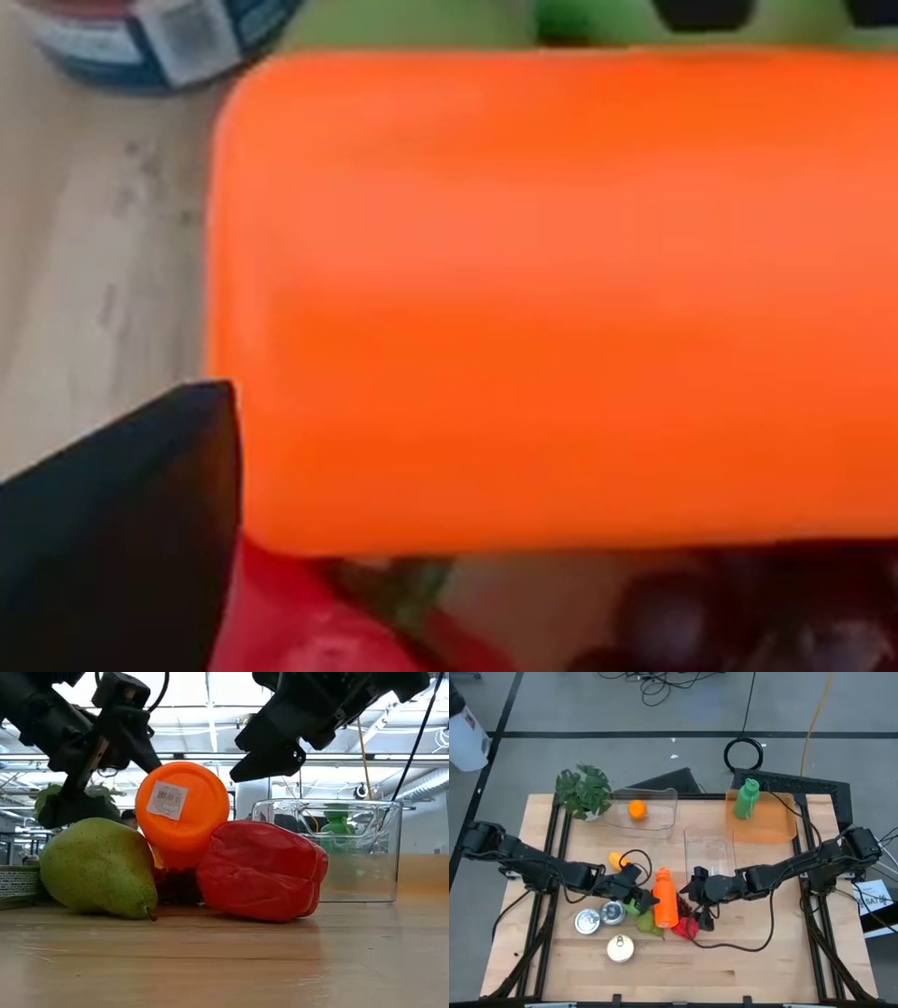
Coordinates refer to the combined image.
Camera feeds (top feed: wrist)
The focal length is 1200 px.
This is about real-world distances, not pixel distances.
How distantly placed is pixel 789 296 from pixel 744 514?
0.029m

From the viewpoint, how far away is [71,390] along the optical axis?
0.269 meters

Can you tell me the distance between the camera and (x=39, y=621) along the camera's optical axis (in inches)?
2.79

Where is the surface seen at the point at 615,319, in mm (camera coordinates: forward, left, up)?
(148, -21, 2)

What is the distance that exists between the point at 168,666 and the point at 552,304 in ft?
0.236

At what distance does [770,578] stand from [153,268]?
157 mm

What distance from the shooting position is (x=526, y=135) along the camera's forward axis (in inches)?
6.12

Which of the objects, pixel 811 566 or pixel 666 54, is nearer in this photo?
pixel 666 54

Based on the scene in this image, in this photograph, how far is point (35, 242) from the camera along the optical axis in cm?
28.9

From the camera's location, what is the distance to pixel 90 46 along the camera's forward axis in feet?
0.954

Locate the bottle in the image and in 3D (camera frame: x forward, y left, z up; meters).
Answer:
(723, 289), at (0.148, -0.034, 0.006)

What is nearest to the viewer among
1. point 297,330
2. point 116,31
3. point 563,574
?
point 297,330

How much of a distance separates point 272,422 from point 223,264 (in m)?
0.021

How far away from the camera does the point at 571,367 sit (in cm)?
14.8

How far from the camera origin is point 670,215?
150mm

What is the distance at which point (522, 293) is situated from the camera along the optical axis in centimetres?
14.8

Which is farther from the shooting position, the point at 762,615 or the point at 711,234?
the point at 762,615

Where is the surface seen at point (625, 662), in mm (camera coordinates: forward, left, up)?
(208, -30, -55)
